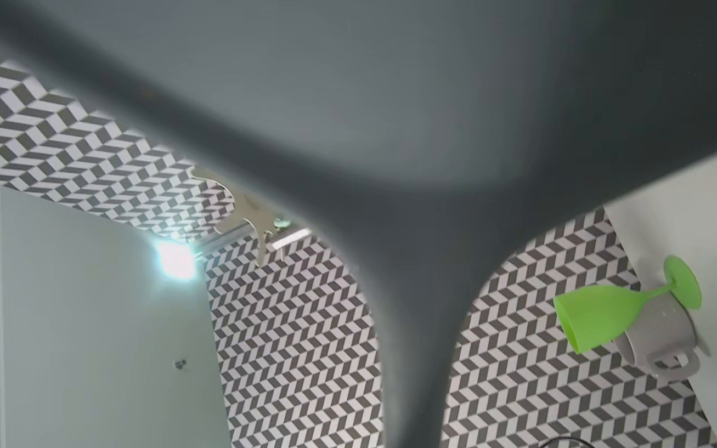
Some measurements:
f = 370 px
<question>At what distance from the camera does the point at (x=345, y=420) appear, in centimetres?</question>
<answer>Maybe 73.5 centimetres.</answer>
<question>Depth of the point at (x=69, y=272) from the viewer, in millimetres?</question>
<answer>Close to 675 millimetres.</answer>
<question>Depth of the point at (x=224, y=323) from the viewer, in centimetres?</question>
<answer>That's 88.1 centimetres.</answer>
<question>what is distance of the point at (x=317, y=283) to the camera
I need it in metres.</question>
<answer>Somewhere near 0.829 metres.</answer>
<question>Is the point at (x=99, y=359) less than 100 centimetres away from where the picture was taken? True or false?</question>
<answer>True.</answer>
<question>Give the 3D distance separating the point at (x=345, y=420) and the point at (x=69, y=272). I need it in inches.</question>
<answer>roughly 22.3 inches</answer>
